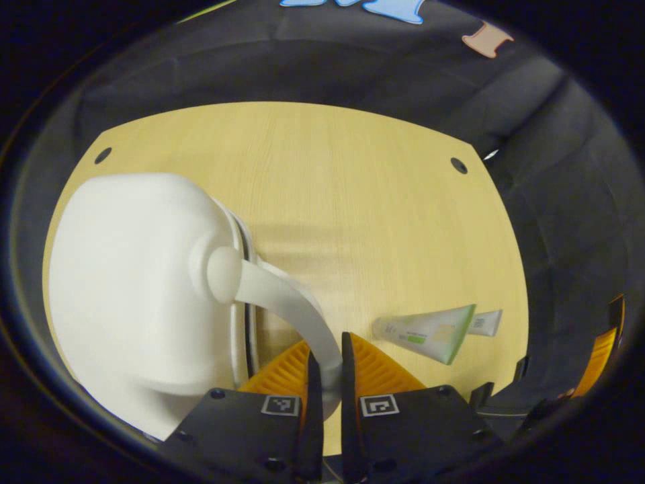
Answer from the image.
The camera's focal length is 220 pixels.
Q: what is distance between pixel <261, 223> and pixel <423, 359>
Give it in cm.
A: 31.9
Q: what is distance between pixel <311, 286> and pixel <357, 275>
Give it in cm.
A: 6.3
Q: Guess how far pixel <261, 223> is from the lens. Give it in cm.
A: 26.7
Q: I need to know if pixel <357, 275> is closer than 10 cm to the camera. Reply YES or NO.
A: NO
